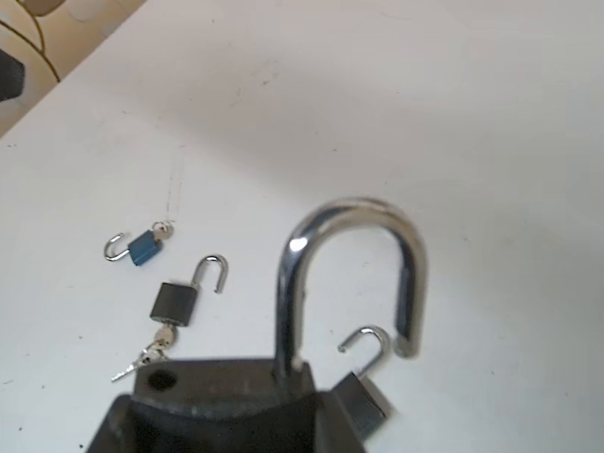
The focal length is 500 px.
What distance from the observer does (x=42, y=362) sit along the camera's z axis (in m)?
0.42

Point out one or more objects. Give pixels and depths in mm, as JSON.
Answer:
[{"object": "silver shackle", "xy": [293, 298], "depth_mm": 108}]

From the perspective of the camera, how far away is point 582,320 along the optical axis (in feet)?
1.09

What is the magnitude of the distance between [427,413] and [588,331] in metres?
0.10

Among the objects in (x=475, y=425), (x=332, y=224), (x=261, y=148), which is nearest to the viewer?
(x=332, y=224)

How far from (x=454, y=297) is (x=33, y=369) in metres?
0.34

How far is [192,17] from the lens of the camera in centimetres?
64.0

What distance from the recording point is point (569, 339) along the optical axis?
13.02 inches

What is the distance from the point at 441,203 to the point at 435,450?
15.6 cm

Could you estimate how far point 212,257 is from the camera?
426mm

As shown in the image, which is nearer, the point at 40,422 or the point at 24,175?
the point at 40,422

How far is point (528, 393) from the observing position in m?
0.32

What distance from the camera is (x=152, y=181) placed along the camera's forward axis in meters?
0.49

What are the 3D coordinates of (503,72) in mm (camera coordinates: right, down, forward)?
(169, -126, 443)

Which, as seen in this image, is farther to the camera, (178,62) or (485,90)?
(178,62)

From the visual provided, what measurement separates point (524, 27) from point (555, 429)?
311 mm

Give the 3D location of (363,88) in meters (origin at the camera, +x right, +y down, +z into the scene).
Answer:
(0.057, -0.126, 0.479)

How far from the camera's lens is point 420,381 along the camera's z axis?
0.34 meters
